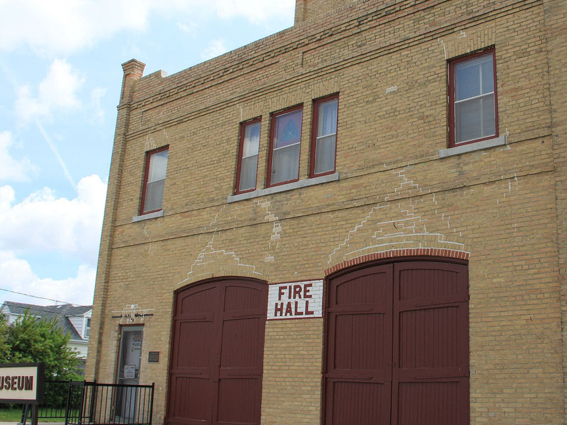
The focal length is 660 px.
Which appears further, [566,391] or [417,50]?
[417,50]

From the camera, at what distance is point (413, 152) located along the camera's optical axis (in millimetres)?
11000

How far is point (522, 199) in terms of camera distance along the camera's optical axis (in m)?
9.51

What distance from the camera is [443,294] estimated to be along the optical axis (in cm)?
1014

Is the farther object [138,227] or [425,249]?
[138,227]

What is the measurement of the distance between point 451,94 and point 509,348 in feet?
14.2

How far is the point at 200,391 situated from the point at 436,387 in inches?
210

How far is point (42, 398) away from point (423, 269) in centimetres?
602

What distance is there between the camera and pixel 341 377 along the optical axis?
1113 centimetres

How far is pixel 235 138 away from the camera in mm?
14261

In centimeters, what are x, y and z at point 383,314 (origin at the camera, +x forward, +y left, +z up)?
(1082, -166, -169)

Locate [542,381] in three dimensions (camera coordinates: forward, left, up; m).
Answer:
(8.72, -3.47, -2.27)

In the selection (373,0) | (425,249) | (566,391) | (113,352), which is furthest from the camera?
(113,352)

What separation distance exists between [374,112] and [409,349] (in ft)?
14.0

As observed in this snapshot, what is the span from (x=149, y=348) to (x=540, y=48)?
32.5 feet

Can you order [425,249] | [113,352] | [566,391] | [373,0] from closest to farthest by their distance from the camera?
[566,391], [425,249], [373,0], [113,352]

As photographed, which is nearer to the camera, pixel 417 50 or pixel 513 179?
pixel 513 179

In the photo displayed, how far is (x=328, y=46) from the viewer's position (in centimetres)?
1295

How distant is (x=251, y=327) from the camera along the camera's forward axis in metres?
12.8

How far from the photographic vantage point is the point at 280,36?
1393 centimetres

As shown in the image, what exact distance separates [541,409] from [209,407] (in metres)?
6.72

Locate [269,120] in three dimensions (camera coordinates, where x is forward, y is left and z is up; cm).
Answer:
(1376, 29, 194)

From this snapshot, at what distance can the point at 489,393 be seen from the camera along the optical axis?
916cm
